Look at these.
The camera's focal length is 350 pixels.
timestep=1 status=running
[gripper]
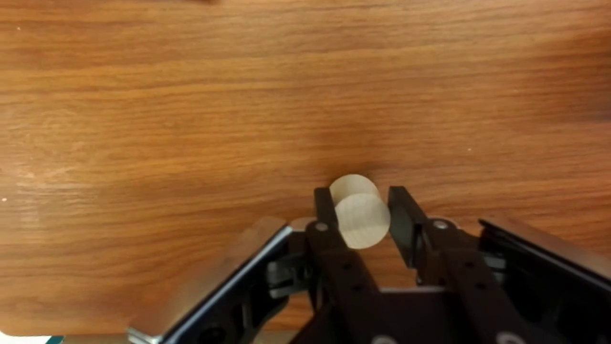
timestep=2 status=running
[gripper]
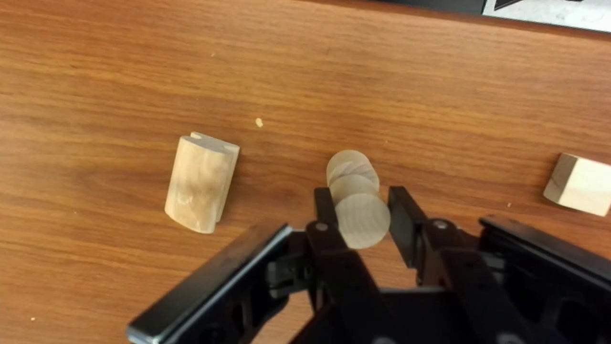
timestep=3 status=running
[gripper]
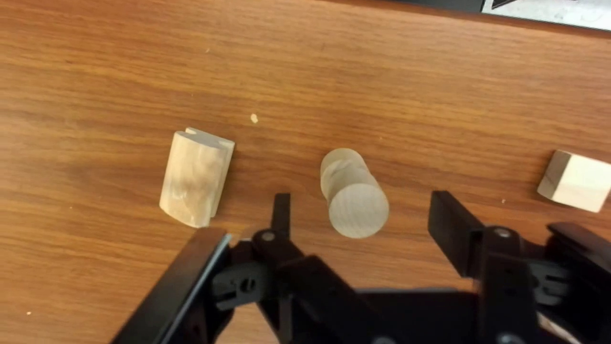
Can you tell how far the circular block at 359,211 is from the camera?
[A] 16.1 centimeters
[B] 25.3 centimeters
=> A
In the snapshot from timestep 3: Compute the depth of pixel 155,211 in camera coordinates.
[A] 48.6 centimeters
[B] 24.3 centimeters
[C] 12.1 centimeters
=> B
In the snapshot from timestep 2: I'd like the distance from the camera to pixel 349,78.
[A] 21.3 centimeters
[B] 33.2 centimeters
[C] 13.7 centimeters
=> A
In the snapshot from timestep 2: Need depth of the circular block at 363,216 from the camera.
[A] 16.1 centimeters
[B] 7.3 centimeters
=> A
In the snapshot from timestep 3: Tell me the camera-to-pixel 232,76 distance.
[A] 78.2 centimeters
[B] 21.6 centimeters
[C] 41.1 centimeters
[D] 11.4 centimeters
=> B
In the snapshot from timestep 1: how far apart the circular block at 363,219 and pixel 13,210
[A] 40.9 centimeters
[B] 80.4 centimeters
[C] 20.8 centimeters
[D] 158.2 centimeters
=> C
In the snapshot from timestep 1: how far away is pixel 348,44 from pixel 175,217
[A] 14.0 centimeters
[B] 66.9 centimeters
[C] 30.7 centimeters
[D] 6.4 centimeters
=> A
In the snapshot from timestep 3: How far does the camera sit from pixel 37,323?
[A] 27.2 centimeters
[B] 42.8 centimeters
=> A
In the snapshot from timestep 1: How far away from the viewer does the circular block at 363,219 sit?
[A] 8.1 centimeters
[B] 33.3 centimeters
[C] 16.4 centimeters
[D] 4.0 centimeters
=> C
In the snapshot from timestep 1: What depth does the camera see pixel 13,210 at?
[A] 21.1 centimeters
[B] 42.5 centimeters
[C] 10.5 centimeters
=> A
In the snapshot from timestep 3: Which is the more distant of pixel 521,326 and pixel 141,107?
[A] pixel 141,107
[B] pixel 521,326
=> A
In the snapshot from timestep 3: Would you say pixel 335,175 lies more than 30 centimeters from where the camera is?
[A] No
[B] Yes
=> A
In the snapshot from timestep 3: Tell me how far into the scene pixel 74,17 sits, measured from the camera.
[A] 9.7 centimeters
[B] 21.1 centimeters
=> B
